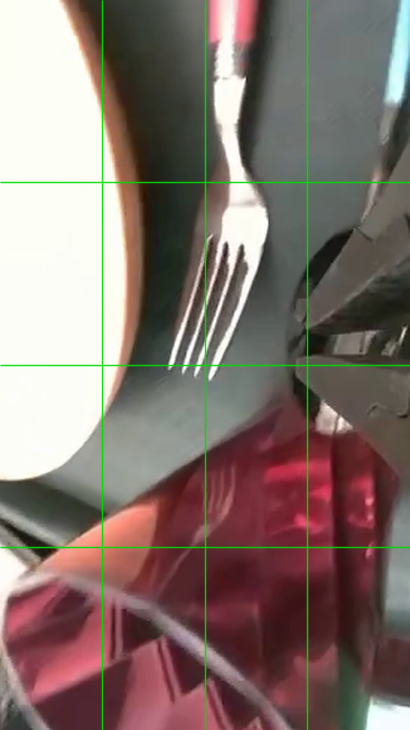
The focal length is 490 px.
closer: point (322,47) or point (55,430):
Point (322,47)
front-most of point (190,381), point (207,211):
Point (207,211)
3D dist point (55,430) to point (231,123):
16.6 centimetres
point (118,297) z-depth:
18.0 centimetres
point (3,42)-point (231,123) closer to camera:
Point (231,123)
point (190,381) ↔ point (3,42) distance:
16.3 centimetres
